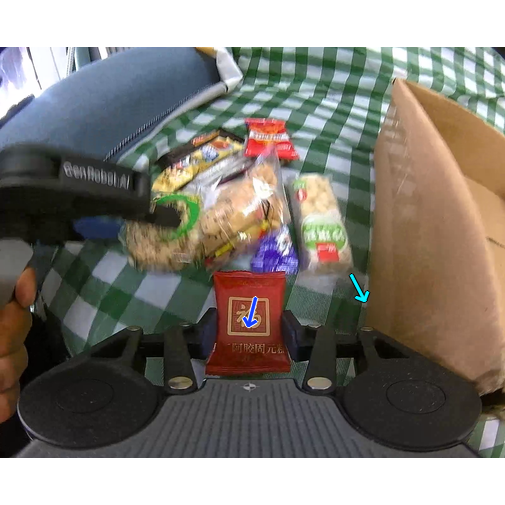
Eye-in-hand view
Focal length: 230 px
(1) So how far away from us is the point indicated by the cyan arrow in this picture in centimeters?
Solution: 18.2
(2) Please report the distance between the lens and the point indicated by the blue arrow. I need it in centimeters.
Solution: 13.0
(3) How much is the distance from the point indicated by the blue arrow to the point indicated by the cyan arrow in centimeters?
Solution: 11.0
